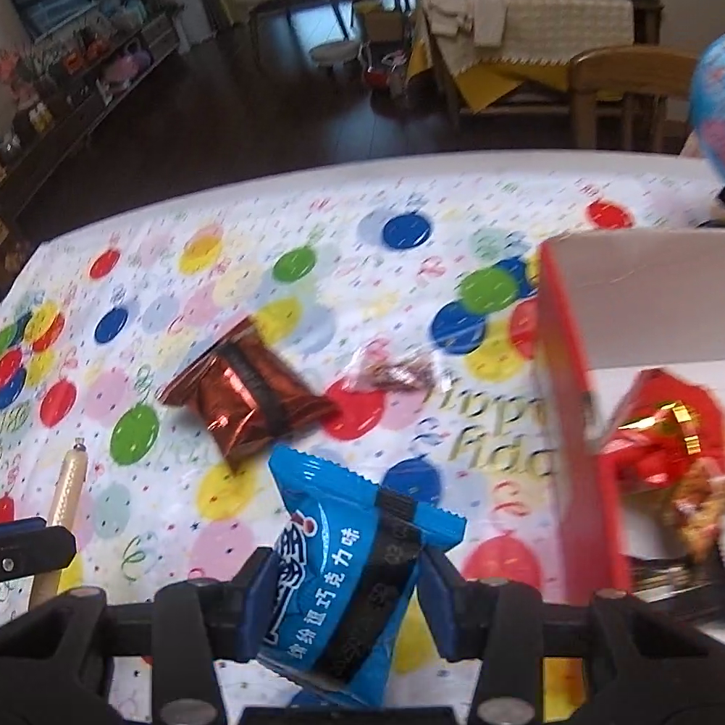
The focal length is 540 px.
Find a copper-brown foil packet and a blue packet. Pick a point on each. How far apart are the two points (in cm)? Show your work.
Copper-brown foil packet: pixel (246, 395), depth ~ 32.6 cm
Blue packet: pixel (351, 542), depth ~ 13.9 cm
Gap across the image ~ 8.2 cm
Depth gap = 32.6 - 13.9 = 18.7 cm
Straight-line distance = sqrt(gap across the image**2 + depth gap**2) = sqrt(8.2**2 + 18.7**2) = 20.4 cm
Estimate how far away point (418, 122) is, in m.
1.929
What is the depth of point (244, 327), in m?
0.377
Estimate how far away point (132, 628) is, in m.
0.087
